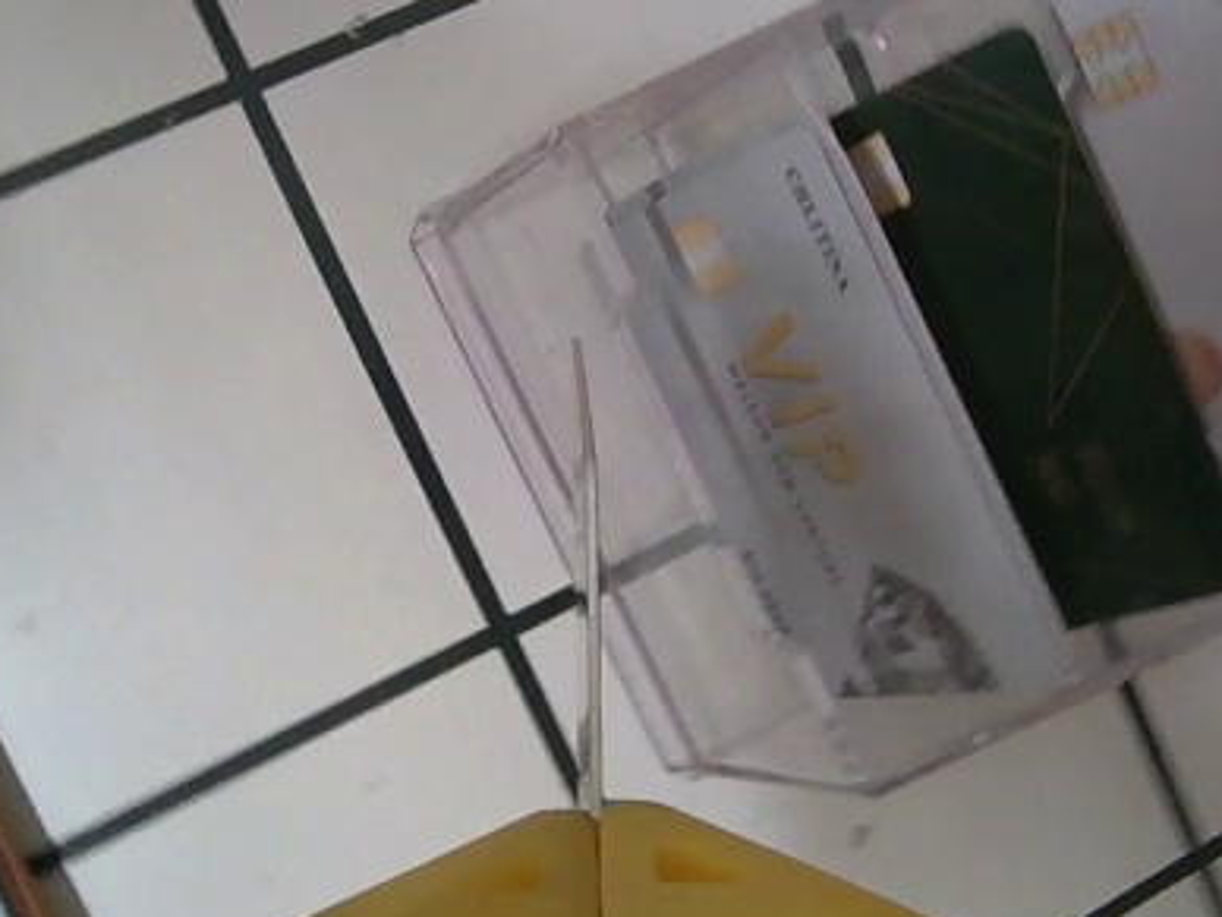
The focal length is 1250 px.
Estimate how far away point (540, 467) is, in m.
0.21
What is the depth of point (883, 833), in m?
0.22
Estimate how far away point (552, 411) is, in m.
0.21
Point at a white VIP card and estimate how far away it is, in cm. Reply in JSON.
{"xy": [867, 527], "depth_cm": 18.4}
